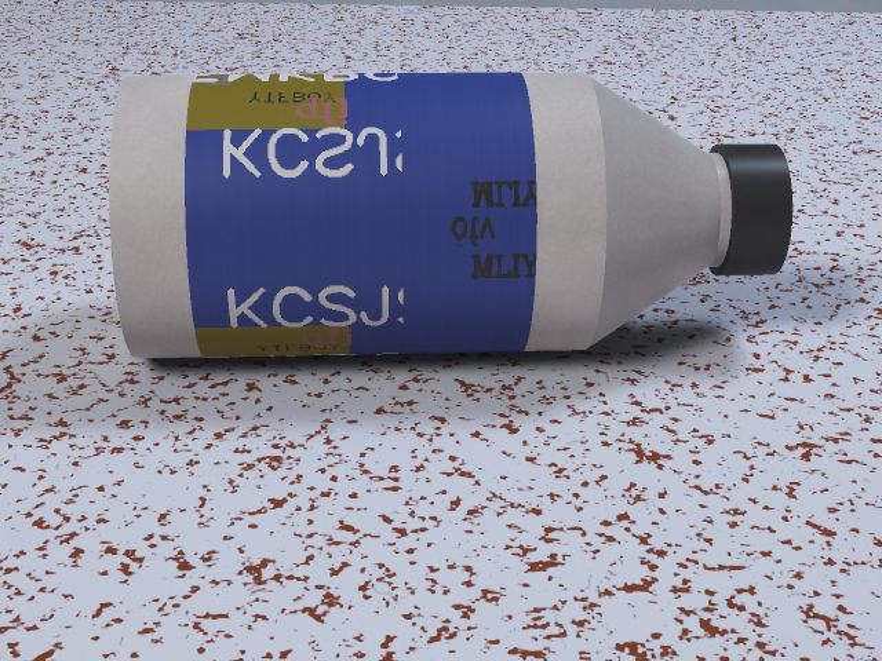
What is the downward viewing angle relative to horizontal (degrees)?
24°
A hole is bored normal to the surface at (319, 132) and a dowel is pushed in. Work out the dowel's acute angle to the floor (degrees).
53°
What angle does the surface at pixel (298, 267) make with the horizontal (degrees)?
89°
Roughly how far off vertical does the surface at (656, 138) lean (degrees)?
49°
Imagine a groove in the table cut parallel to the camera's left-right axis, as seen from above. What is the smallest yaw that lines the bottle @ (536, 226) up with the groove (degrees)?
4°
